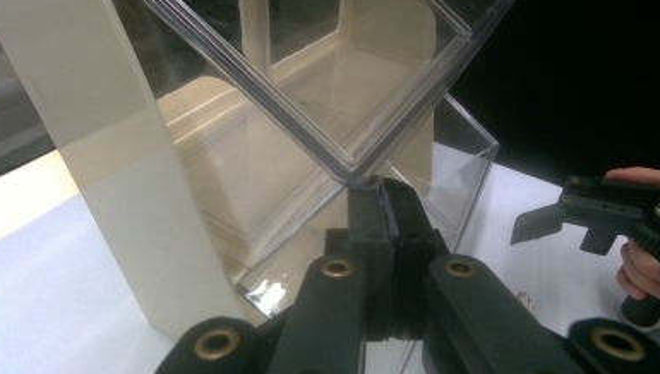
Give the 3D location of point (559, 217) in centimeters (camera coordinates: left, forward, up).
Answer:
(-16.1, 25.5, -2.1)

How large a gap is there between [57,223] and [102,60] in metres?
0.281

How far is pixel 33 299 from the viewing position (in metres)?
0.275

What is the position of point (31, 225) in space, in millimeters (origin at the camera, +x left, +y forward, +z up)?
(253, 321, -33)

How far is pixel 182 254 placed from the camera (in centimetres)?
16.0

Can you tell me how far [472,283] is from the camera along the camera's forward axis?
0.067 meters

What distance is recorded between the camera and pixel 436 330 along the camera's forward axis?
2.88 inches

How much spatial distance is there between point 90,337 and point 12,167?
4.562 feet

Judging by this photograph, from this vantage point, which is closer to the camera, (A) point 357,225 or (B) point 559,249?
(A) point 357,225

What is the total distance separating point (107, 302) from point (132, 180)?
0.183 meters

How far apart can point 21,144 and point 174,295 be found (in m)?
1.583

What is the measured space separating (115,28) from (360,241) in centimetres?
8.4

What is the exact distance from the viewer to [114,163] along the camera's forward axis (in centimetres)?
14.4

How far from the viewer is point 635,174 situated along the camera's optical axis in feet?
0.860

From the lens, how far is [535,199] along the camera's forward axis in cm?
40.4

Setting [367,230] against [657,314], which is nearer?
[367,230]

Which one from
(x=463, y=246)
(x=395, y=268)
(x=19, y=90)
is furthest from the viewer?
(x=19, y=90)

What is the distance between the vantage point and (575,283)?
32.5cm

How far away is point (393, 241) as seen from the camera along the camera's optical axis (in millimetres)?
81

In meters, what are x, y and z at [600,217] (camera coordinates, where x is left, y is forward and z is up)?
(-0.185, 0.247, -0.021)

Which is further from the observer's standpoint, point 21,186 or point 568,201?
point 21,186

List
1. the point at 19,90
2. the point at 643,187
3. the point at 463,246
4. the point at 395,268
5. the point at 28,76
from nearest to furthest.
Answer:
1. the point at 395,268
2. the point at 28,76
3. the point at 643,187
4. the point at 463,246
5. the point at 19,90

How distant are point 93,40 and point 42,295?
10.03 inches
